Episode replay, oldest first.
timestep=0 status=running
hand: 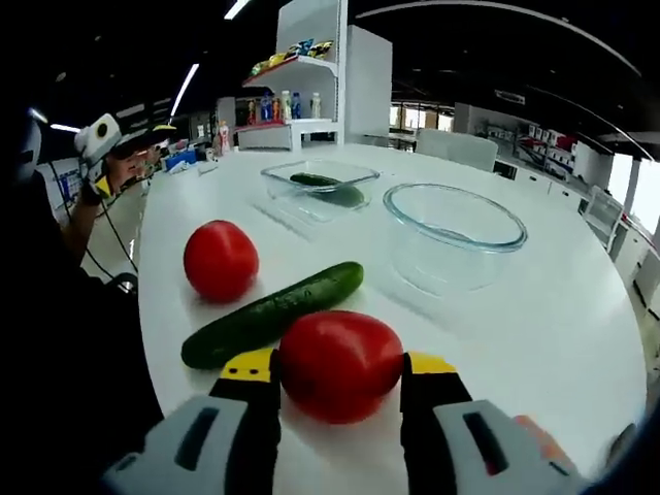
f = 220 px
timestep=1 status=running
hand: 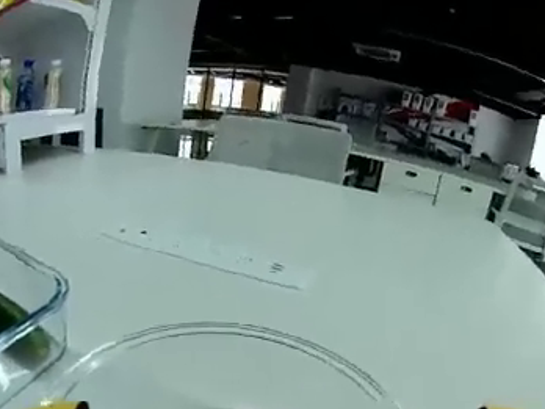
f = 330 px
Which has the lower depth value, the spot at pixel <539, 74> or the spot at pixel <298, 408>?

The spot at pixel <298, 408>.

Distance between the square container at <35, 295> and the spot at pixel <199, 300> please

15.8 centimetres.

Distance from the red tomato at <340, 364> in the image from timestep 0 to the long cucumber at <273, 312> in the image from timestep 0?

7.6 centimetres.

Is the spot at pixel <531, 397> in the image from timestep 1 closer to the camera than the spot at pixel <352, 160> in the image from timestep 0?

Yes.

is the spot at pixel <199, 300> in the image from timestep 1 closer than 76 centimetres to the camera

Yes.

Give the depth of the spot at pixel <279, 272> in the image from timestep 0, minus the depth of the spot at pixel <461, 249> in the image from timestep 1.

-32.9 centimetres.

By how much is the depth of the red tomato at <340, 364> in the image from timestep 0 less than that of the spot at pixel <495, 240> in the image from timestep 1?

57.3 centimetres.

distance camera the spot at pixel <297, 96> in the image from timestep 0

115.0 centimetres.

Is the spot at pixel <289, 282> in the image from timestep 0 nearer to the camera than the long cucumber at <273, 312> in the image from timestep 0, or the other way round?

The long cucumber at <273, 312> in the image from timestep 0.

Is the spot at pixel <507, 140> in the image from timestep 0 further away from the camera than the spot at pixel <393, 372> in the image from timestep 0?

Yes.

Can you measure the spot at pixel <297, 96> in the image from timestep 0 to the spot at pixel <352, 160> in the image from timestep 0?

86.1 centimetres.

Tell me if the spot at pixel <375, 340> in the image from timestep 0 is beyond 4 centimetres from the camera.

Yes.

